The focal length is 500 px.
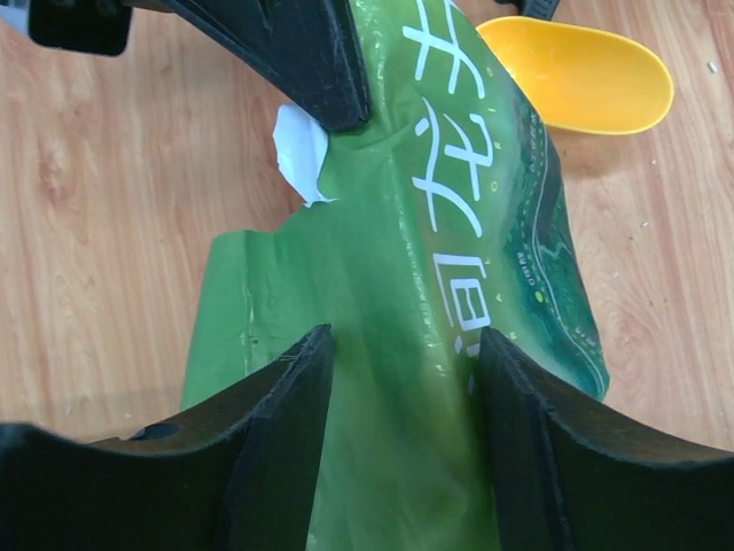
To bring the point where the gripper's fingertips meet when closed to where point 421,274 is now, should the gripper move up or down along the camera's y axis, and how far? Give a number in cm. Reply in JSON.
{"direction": "up", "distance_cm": 1.9}

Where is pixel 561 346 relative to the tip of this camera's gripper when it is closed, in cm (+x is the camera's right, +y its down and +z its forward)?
(6.6, 0.9, 4.4)

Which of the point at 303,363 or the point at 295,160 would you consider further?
the point at 295,160

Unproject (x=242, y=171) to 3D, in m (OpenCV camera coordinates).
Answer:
(-0.089, -0.075, 0.369)

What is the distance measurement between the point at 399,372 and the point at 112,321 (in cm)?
32.4

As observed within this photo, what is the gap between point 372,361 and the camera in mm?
139

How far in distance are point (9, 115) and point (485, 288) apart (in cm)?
43.3

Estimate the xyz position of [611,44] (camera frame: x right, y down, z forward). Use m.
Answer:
(0.137, -0.130, 0.266)

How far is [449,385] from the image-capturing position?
0.417 feet

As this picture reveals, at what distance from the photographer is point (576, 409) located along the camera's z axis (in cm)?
8.5

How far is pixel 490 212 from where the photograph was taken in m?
0.171

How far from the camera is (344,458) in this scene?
5.60 inches

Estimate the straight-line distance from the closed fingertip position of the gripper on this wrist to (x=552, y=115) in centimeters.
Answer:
19.7

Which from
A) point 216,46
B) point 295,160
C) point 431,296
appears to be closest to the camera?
point 431,296

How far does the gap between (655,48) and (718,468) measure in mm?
354

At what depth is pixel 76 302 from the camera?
0.397 m

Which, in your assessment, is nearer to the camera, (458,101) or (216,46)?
(458,101)

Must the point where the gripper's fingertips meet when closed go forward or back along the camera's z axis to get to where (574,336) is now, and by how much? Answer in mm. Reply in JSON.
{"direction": "forward", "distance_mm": 54}

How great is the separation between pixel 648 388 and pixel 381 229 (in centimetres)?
25.1

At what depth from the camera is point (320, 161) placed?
0.148 metres

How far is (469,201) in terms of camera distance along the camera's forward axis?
0.528ft

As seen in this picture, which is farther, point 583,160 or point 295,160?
point 583,160

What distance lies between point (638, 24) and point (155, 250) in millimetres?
372

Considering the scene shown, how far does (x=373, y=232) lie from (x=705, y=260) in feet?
0.859

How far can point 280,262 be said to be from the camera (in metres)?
0.159

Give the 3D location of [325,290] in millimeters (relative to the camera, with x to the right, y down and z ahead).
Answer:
(-12, 5, 147)

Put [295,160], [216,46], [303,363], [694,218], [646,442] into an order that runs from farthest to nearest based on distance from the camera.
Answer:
[216,46] → [694,218] → [295,160] → [303,363] → [646,442]
